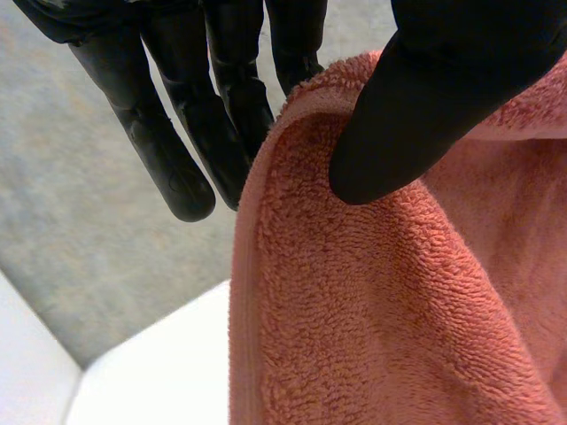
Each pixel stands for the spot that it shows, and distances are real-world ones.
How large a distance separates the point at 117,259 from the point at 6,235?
18.7 centimetres

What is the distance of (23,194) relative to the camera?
61.4 cm

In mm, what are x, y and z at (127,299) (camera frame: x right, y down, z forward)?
(-319, 171, 702)

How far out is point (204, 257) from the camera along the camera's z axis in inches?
29.15

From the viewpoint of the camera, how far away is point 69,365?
2.132 feet

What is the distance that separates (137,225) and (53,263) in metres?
0.17

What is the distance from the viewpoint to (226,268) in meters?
0.76

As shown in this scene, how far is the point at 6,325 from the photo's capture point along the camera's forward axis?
1.822 ft

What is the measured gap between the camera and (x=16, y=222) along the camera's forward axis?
2.027 ft

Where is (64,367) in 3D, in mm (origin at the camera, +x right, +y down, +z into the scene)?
(-402, 279, 629)

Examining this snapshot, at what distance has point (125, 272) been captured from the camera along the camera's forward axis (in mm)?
693

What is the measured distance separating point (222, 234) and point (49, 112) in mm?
385

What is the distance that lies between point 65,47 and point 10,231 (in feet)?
1.12

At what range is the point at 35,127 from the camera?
604 millimetres

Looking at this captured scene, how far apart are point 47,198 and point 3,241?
10.5 centimetres

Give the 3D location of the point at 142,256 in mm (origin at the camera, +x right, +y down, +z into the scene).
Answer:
(-286, 82, 699)

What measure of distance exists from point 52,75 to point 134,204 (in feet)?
0.86

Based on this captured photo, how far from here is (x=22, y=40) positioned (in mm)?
579
